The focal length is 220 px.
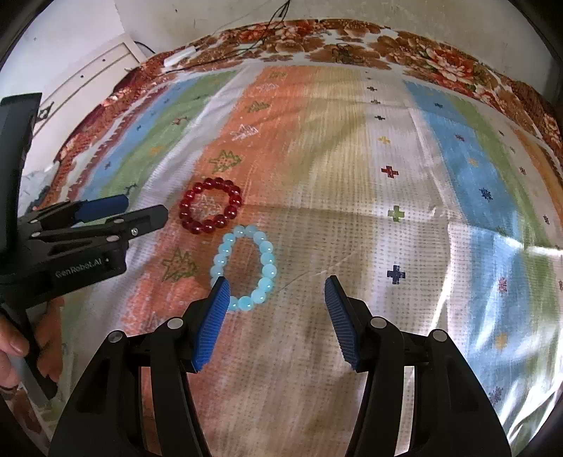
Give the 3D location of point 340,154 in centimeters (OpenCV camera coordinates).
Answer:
(6.8, -8.6, 22.7)

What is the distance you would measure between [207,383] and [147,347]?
3.93 inches

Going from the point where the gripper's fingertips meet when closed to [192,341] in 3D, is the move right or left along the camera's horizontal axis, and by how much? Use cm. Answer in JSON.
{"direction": "left", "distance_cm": 3.4}

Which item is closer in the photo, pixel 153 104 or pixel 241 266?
pixel 241 266

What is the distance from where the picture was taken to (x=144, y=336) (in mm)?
69

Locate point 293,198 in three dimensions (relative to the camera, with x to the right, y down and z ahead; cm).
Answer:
(1.2, -3.1, 20.5)

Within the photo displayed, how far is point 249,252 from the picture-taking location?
7.25 inches

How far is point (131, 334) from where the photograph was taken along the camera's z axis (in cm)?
15.2

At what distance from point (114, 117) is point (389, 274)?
0.751 meters

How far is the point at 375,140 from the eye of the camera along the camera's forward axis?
0.234 meters

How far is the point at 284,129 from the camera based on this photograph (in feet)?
0.869

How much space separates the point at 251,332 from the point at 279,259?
6.4 cm

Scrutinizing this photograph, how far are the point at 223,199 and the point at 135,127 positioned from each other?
0.355 m

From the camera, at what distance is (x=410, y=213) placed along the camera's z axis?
176 mm

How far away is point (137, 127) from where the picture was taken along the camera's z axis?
361 millimetres

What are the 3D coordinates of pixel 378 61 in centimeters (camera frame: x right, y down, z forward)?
(26.2, -45.2, 40.0)

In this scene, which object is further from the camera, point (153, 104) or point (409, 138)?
point (153, 104)

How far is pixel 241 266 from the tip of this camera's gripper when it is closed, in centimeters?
5.9

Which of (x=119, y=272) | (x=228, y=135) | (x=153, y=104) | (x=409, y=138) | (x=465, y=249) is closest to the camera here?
(x=119, y=272)

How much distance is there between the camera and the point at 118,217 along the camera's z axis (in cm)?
10.8

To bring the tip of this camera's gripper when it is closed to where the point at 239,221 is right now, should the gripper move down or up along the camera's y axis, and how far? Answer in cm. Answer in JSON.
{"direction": "up", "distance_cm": 4.5}

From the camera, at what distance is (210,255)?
0.618 ft

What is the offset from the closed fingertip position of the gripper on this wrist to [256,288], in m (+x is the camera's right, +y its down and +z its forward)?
(-0.020, 0.009, 0.037)

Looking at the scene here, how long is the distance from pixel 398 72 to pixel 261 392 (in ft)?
2.105

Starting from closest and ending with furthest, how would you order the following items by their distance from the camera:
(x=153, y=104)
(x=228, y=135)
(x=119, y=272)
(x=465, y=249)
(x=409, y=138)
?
(x=119, y=272), (x=465, y=249), (x=409, y=138), (x=228, y=135), (x=153, y=104)

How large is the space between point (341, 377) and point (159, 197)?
0.263m

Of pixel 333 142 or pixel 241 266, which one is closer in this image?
pixel 241 266
